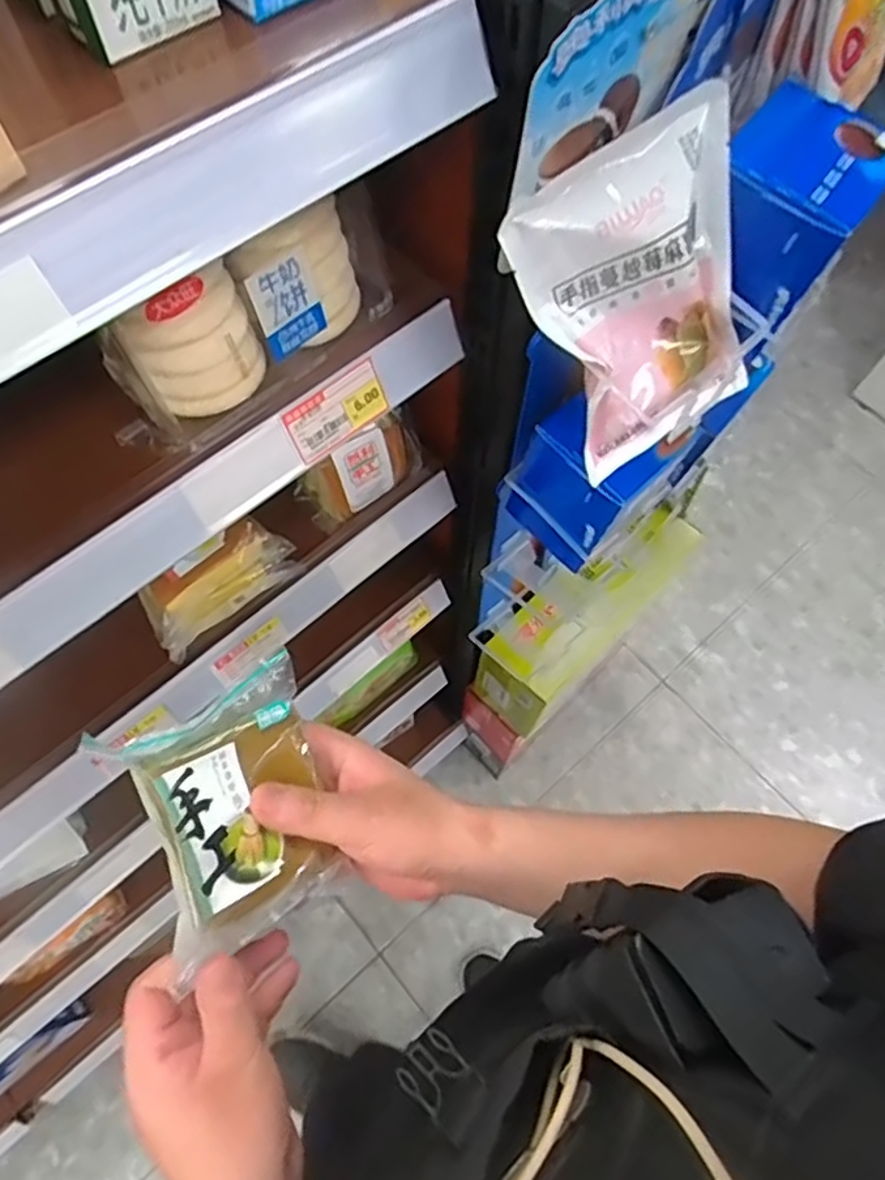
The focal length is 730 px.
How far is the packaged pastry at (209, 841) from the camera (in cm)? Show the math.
Opposite edges: (83, 738), (185, 987)
Physical size: about 14.9 cm
Size in pixels = sqrt((185 - 83)^2 + (987 - 738)^2) = 269 px
Distance from the camera = focal length * physical size / size in pixels = 730 * 14.9 / 269 = 40.4 cm
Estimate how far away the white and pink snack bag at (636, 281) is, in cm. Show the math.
Opposite edges: (717, 79), (593, 485)
Physical size: about 22.9 cm
Size in pixels = sqrt((717 - 593)^2 + (485 - 79)^2) = 425 px
Distance from the camera = focal length * physical size / size in pixels = 730 * 22.9 / 425 = 39.3 cm
